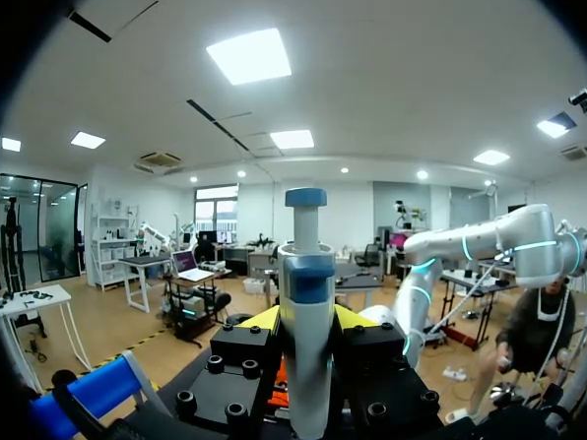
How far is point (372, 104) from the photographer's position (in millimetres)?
2009

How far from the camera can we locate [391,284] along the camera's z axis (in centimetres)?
396.9

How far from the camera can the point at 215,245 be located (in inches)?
202.83

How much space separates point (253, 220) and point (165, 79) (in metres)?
4.379

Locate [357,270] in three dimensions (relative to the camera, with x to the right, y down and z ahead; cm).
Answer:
(75.6, 59.9, 237.0)

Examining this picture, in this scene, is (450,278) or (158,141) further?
(158,141)

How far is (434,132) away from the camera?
231.3 centimetres

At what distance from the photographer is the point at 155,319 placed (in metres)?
2.155

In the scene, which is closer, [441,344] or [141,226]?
[441,344]

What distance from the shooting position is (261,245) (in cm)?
463.1

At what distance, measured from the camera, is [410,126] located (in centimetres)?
233.4

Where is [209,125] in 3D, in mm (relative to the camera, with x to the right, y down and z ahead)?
(-1160, -1296, 2491)

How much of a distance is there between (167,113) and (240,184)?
369.1cm

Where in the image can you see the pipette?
(307, 319)

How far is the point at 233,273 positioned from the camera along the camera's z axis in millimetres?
5043

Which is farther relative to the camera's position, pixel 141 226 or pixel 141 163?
pixel 141 163

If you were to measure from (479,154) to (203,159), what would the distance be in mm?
5283

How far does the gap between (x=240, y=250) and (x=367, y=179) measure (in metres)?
3.719
